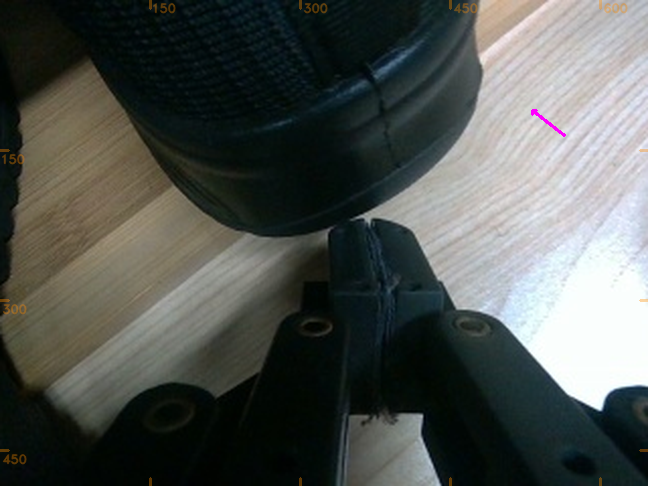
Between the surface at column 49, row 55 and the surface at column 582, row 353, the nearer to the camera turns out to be the surface at column 582, row 353.
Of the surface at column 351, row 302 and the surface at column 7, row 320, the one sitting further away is the surface at column 7, row 320.
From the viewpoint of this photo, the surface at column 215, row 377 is 11.6 centimeters away.
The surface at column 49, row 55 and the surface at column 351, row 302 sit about 13.6 centimeters from each other.
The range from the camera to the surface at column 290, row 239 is 12.3 centimeters.
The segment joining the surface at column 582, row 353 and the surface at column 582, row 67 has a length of 8.2 centimeters.
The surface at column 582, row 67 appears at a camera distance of 12.7 centimeters.
